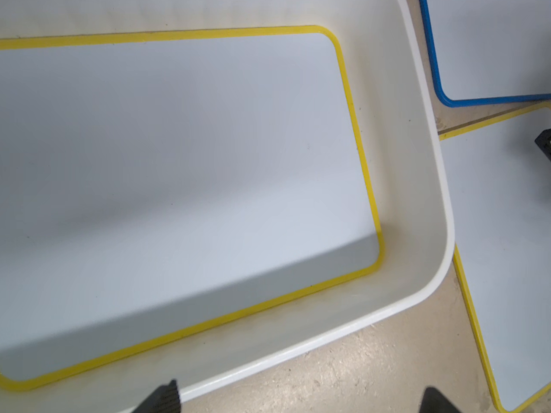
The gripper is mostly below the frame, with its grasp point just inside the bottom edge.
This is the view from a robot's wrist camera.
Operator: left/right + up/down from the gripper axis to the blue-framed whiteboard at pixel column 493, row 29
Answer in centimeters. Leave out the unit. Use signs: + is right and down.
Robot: (22.1, -13.8)
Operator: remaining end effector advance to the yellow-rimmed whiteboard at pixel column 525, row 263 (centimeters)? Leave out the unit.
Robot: 22.6
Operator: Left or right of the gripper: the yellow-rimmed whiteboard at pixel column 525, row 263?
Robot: right
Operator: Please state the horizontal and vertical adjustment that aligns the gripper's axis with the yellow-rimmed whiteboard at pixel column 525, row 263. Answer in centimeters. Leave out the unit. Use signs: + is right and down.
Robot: (26.2, 8.8)
